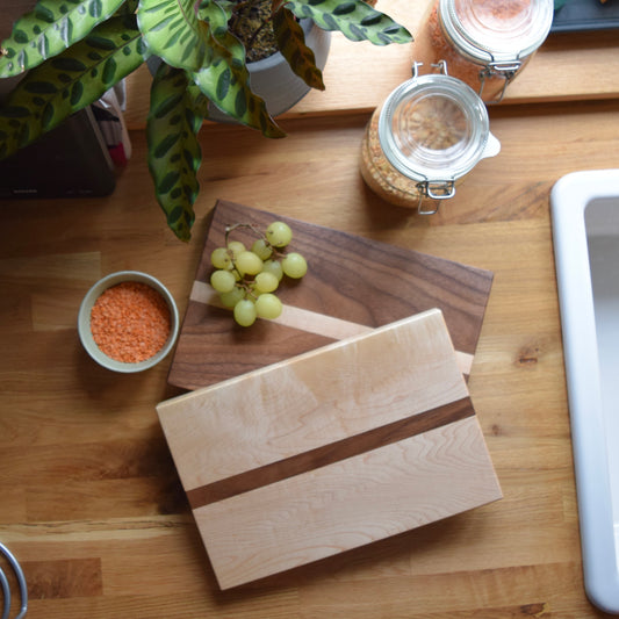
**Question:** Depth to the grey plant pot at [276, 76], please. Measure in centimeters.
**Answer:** 83.8 centimeters

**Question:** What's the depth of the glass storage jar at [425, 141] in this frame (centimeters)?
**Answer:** 86.7 centimeters

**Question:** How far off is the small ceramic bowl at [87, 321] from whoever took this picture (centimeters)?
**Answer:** 90.5 centimeters

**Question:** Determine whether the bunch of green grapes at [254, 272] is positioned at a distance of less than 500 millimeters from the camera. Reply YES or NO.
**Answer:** NO

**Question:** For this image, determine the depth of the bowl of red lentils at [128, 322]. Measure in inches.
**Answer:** 35.8 inches

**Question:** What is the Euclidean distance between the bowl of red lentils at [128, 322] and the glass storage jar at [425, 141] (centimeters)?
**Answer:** 33.0 centimeters

